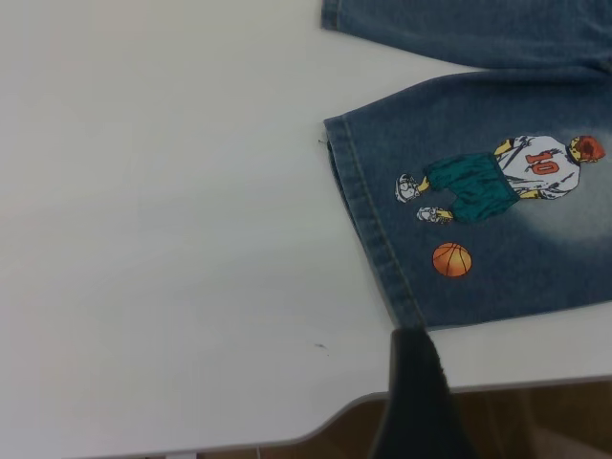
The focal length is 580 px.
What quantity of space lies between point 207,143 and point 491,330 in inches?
8.99

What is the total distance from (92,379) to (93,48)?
0.814 ft

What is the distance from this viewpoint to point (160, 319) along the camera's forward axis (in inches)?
14.91

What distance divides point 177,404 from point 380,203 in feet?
0.59

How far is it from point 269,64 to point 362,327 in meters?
0.20

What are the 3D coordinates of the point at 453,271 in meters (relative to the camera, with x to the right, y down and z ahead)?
(0.088, 0.022, 0.366)

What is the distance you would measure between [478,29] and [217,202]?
0.711 feet

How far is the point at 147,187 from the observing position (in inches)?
16.19

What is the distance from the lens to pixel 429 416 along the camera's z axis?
0.300ft

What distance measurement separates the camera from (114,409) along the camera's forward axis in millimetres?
363

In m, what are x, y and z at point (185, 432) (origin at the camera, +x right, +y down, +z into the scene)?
(-0.076, 0.117, 0.352)

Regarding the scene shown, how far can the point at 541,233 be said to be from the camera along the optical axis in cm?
36.7

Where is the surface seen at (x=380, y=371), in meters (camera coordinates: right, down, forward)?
(0.040, 0.081, 0.352)

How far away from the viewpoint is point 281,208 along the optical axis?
1.299 feet

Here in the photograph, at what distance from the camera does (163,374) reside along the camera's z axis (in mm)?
366

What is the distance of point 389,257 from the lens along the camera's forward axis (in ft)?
1.22

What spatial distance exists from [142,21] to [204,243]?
18.6 centimetres

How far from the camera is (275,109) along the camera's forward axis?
16.55 inches
